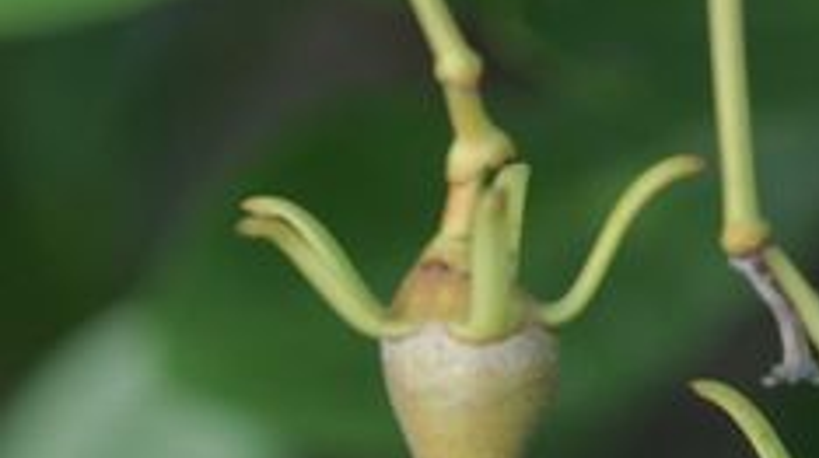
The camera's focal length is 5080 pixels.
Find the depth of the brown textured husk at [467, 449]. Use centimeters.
40.7
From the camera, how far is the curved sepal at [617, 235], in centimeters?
39.7
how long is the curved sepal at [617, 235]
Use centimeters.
1.7
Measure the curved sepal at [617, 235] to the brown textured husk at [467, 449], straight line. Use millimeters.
22
